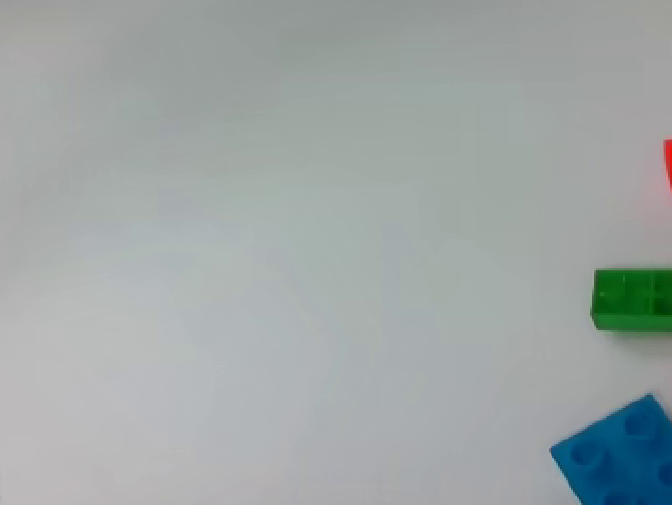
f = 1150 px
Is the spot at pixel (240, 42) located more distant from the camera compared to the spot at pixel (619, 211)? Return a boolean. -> true
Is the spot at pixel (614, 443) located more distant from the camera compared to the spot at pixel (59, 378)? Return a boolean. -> false
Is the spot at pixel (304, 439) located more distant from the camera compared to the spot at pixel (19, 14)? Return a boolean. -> false
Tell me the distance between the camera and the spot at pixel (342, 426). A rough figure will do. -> The depth is 35 centimetres.
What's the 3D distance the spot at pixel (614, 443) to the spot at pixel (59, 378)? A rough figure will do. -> That's roughly 19 centimetres.
